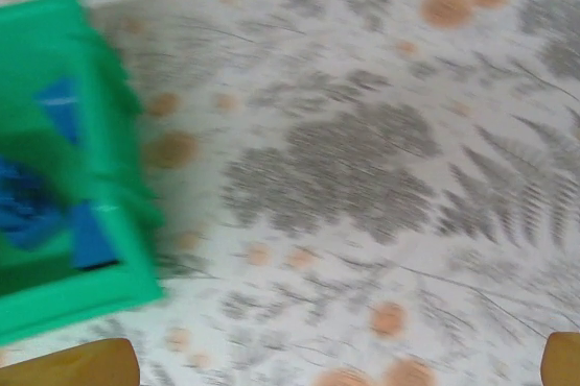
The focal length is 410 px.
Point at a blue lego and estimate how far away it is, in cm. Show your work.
Position in the image: (29, 213)
Opposite edges: (30, 172), (30, 248)
Span in the image = 248 - 172 = 76 px
Actual span ≈ 4.7 cm
Depth = focal length × actual span / span in the image = 410 × 4.7 / 76 = 25.4 cm
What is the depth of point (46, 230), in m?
0.252
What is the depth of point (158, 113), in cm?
29.9
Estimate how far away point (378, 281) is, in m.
0.261
